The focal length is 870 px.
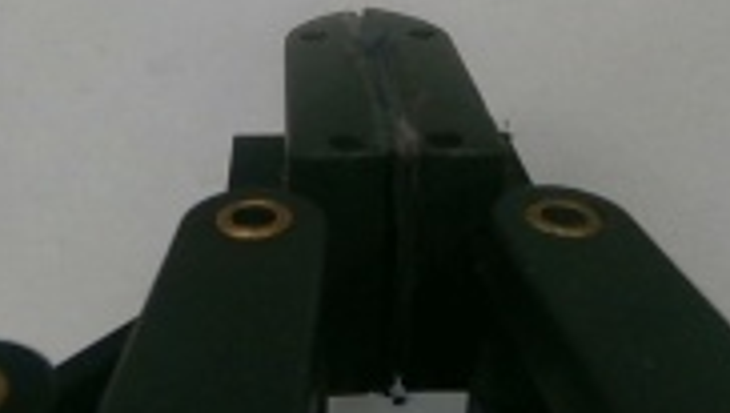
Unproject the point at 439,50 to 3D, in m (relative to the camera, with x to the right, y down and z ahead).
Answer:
(0.009, -0.019, 0.106)

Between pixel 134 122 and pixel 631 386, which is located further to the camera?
pixel 134 122

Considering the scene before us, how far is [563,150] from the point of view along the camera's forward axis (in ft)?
0.381

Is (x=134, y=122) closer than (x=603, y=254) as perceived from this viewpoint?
No

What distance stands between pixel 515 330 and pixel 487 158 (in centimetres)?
1.8

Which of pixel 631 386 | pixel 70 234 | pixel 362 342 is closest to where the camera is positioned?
pixel 631 386

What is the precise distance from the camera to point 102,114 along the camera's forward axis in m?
0.130

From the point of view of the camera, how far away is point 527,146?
0.384 feet

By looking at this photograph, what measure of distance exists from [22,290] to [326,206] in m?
0.057

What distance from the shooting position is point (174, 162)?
0.124 m

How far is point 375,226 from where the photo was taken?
0.288 feet

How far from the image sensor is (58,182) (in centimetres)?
12.6

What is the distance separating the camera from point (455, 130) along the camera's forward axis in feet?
0.291

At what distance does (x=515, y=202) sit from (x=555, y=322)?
0.057 feet

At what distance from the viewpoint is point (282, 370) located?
2.43 inches

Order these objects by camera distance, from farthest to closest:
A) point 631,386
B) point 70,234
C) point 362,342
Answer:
point 70,234 > point 362,342 > point 631,386

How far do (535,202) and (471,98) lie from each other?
1.7 centimetres

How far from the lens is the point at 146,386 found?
0.060m

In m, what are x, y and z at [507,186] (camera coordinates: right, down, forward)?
(0.014, -0.002, 0.087)

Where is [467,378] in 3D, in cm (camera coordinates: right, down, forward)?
(1.0, 1.8, 9.2)

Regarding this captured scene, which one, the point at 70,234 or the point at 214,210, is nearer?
the point at 214,210

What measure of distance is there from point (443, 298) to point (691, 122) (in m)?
0.048

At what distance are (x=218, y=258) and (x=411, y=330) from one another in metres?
0.025
